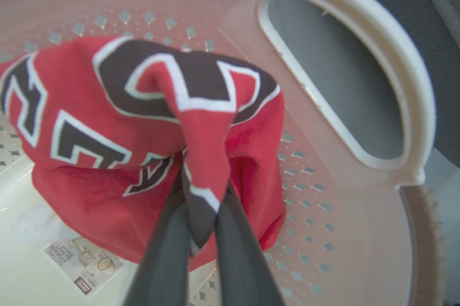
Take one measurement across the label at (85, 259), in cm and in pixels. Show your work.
Physical size ≈ 5.4 cm
Opposite edges: (68, 240), (107, 282)
Size in the image = √((107 - 68)² + (282 - 240)²) = 57 px
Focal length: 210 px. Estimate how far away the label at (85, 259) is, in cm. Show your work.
Distance from the camera = focal length × physical size / size in the image = 210 × 5.4 / 57 = 19.9 cm
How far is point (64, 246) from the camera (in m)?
0.188
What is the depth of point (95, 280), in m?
0.191
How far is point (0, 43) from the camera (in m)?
0.094
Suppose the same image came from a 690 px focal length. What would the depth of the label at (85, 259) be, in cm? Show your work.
Distance from the camera = focal length × physical size / size in the image = 690 × 5.4 / 57 = 65.4 cm
